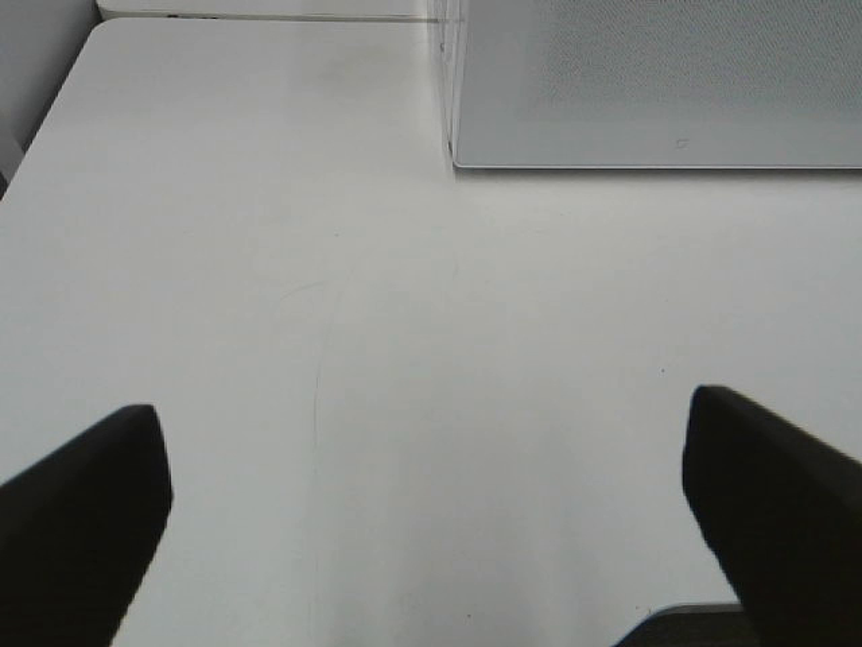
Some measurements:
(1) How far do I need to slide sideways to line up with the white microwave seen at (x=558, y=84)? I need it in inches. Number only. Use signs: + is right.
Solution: 3.8
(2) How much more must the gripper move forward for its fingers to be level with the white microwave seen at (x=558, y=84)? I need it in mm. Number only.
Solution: 389
